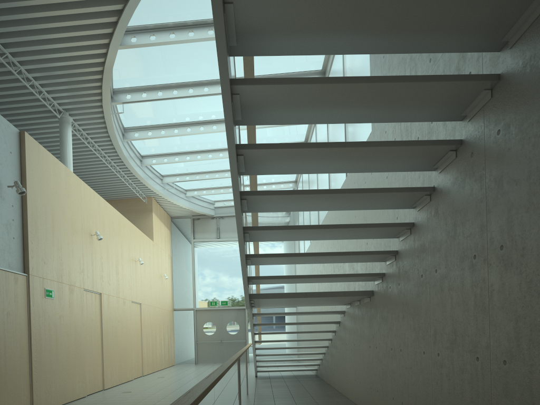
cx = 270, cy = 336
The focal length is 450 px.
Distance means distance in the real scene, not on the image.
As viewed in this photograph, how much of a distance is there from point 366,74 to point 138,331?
8.76 m

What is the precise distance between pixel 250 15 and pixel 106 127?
26.7 feet

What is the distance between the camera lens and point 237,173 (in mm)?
3114

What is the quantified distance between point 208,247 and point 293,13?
604 inches

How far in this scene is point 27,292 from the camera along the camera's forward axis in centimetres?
645

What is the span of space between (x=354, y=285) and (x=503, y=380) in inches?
161

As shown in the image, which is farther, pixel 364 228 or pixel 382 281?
pixel 382 281

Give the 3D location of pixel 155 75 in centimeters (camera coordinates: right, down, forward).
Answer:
(-211, -480, 823)

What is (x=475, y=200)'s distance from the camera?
2834 mm

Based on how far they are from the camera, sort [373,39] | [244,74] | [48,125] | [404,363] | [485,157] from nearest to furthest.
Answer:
1. [373,39]
2. [485,157]
3. [244,74]
4. [404,363]
5. [48,125]

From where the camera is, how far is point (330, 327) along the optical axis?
8.92 m

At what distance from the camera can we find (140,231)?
41.5ft

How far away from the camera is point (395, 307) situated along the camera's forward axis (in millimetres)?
4576

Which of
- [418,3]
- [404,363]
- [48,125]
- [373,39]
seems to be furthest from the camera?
[48,125]

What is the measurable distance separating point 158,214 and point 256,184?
36.7 ft

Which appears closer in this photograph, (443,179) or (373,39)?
(373,39)

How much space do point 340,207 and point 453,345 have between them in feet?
4.94

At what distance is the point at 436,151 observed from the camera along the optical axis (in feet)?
10.2

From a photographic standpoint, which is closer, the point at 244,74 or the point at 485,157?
the point at 485,157

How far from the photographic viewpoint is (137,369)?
12.1 m

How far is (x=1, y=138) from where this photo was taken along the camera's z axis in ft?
19.6

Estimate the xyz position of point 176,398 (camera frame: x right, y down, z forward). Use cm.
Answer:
(-164, 108, 786)

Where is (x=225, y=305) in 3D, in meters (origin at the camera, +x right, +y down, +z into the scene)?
(-1.71, -1.21, 17.17)
